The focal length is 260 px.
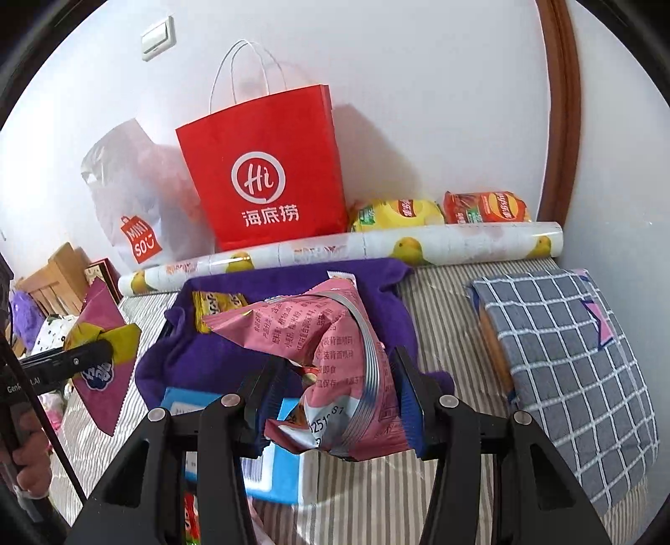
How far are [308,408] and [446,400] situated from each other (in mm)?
49

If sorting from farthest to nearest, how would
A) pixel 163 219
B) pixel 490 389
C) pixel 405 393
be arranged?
pixel 163 219 → pixel 490 389 → pixel 405 393

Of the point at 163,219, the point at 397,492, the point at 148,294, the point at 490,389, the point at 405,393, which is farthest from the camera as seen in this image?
the point at 148,294

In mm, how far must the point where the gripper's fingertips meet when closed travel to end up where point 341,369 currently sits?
36

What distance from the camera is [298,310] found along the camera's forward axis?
107 millimetres

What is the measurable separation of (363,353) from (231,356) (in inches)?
10.13

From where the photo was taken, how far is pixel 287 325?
104 mm

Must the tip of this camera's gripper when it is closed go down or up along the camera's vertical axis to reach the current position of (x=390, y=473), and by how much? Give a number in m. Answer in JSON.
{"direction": "down", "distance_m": 0.132}

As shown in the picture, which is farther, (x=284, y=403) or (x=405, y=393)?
(x=284, y=403)

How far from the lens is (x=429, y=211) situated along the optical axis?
0.425 metres

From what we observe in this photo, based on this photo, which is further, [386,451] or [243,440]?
[386,451]

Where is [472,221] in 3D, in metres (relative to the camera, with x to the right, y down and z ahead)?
(0.238, -0.113, 0.409)

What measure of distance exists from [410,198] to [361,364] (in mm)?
457

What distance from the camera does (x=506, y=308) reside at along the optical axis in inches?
9.93

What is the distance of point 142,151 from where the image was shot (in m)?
0.296

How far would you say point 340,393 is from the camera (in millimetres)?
90

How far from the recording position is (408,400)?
0.084 metres

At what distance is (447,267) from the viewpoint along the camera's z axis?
0.380 metres

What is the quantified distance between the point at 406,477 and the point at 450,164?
50.6cm

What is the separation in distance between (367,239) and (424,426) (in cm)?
31.1

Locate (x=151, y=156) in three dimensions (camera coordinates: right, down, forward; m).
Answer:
(-0.325, -0.222, 0.316)

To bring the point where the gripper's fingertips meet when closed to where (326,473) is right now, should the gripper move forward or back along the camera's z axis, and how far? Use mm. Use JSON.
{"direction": "forward", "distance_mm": 62}

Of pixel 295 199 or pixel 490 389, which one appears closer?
pixel 490 389

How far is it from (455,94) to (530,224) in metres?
0.268

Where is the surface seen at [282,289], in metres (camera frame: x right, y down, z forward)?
(-0.085, 0.007, 0.372)

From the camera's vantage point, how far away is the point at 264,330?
107mm

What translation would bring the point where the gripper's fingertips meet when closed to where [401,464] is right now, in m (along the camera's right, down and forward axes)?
(0.055, 0.125, 0.059)
